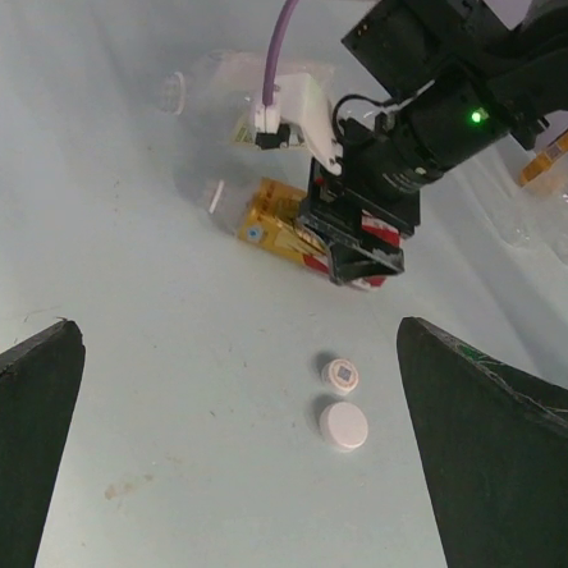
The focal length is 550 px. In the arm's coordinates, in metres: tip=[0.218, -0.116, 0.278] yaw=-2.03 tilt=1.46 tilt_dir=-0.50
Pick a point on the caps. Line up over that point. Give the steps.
Caps: pixel (343, 426)
Going straight down, the gripper lands at: (101, 497)
Gap right in the picture ≈ 0.186 m
Gap up in the picture ≈ 0.064 m
Picture right, in the arm's axes = (cos(yaw), sin(yaw)) = (cos(-2.03), sin(-2.03)) = (-0.443, -0.896)
Picture up, in the arm's axes = (-sin(yaw), cos(yaw)) = (0.896, -0.443)
Move = gap right × picture right + gap up × picture up = 0.186 × (-0.443, -0.896) + 0.064 × (0.896, -0.443) = (-0.025, -0.195) m
New position = tip + move = (0.218, -0.116) + (-0.025, -0.195) = (0.193, -0.311) m
Length of the move = √((-0.025)² + (-0.195)²) = 0.197 m
Lined up before the move (within 0.02 m)? 0.197 ≥ 0.02, so no
